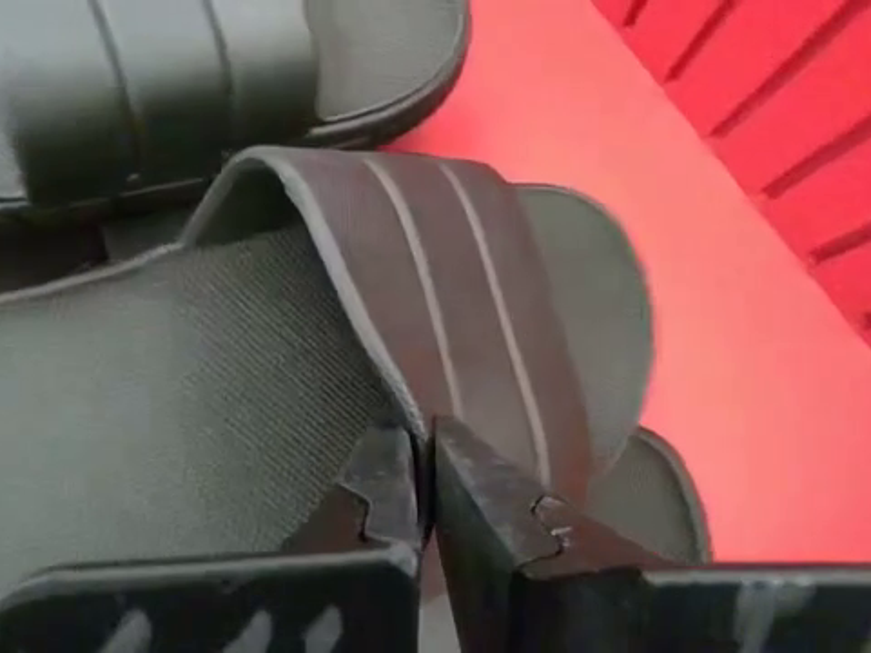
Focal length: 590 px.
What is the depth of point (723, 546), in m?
0.22
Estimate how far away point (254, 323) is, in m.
0.14
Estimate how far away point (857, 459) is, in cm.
22.7
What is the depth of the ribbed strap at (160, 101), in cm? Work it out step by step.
True span ≈ 7.8 cm
Edge pixels: (2, 101), (313, 101)
Span in pixels = 313 - 2 = 311 px
Depth = focal length · true span / span in pixels = 590 · 7.8 / 311 = 14.8 cm
